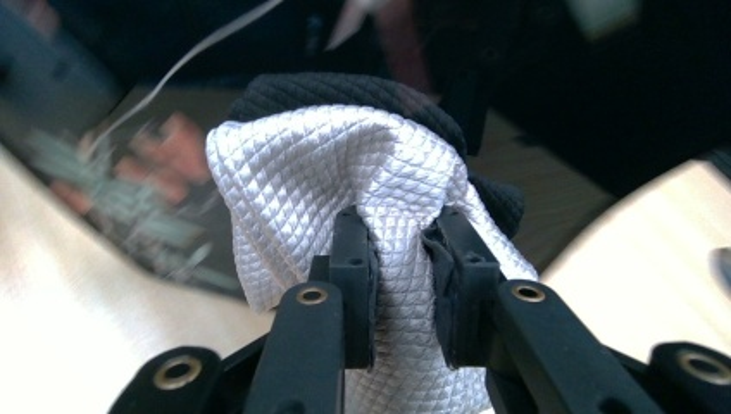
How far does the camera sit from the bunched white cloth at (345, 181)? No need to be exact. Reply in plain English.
The range from the camera to the bunched white cloth at (345, 181) is 9 cm.

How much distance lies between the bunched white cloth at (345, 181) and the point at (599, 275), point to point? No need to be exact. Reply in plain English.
As the crow flies, the bunched white cloth at (345, 181) to the point at (599, 275) is 22 cm.

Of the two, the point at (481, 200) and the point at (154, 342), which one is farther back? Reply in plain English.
Out of the point at (481, 200) and the point at (154, 342), the one further from the camera is the point at (154, 342).

